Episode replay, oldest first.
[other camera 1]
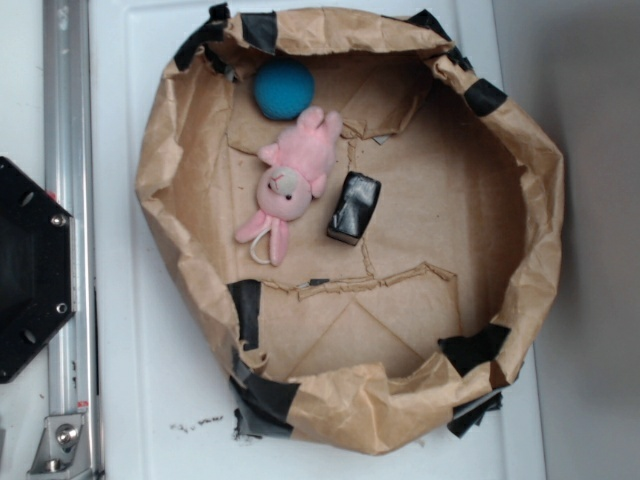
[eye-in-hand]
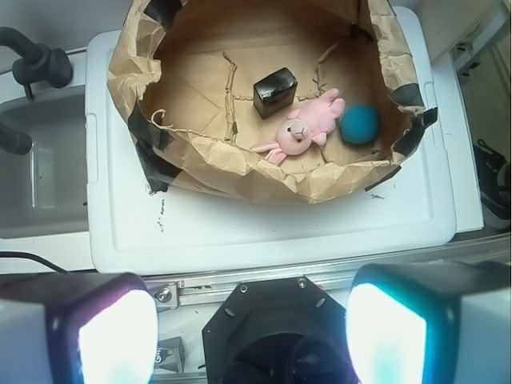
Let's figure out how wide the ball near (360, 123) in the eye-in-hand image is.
The ball near (360, 123) in the eye-in-hand image is approximately 3.9 cm in width.
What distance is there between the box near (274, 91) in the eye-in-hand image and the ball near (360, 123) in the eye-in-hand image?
Measured in 3D, the distance from the box near (274, 91) in the eye-in-hand image to the ball near (360, 123) in the eye-in-hand image is 9.4 cm.
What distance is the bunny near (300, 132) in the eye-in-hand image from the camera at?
The range from the camera to the bunny near (300, 132) in the eye-in-hand image is 26.4 cm.
